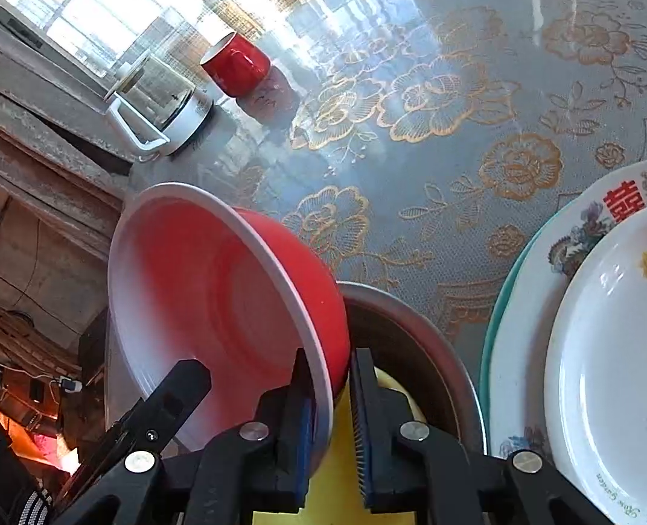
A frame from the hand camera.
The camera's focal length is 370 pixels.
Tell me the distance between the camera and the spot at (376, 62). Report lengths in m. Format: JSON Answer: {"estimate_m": 0.369}
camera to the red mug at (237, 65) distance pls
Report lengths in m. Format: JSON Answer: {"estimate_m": 0.488}
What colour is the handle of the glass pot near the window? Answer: White
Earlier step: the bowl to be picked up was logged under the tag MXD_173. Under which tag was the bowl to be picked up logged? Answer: MXD_173
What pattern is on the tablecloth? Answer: It has a pattern of flowers and leaves with golden outlines.
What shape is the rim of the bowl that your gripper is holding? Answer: The rim is round.
